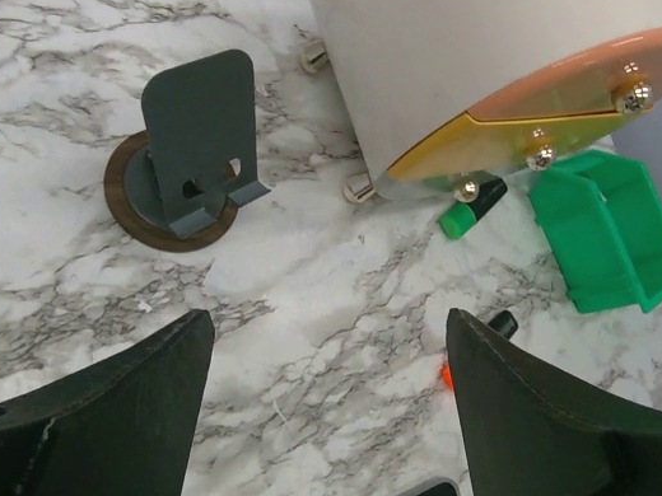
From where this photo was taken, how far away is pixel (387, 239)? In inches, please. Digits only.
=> 17.6
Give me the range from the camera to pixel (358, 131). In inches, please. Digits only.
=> 14.7
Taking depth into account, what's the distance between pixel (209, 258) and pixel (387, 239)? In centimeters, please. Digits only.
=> 16.2
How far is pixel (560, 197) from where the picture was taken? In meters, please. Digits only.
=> 0.521
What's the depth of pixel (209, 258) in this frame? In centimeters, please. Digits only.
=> 36.7
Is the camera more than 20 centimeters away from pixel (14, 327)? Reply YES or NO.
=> YES
